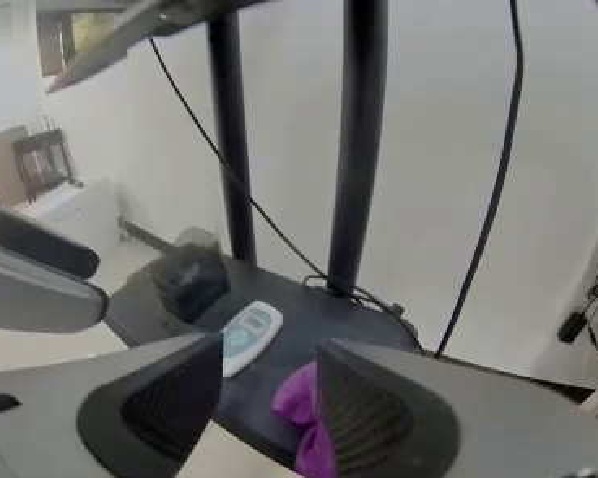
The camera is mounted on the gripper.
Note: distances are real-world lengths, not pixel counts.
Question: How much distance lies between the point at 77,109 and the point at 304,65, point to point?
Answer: 180.0 cm

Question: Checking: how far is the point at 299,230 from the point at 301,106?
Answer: 40.9 cm

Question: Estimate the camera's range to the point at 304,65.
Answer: 58.1 cm

